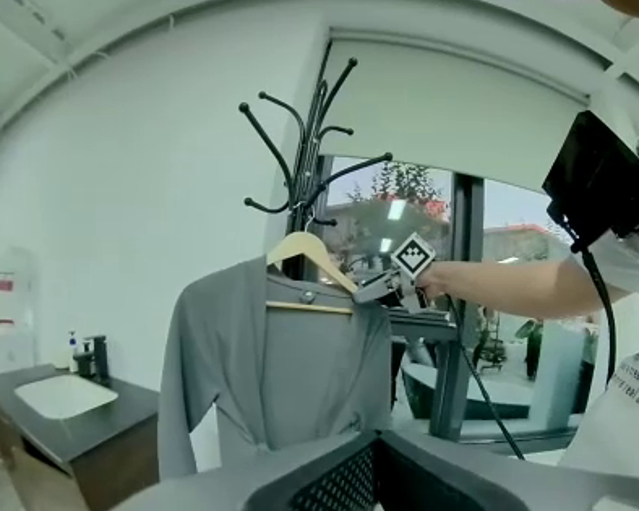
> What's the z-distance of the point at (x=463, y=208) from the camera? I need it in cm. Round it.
98 centimetres or so.
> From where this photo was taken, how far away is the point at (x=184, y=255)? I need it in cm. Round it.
That's 90 centimetres.
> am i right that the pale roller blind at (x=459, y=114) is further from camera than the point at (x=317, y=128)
Yes
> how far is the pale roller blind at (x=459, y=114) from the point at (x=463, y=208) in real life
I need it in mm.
About 463 millimetres, straight-line.
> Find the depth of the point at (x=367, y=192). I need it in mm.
The point at (x=367, y=192) sits about 1102 millimetres away.
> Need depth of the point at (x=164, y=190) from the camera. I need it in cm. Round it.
It's about 98 centimetres away.
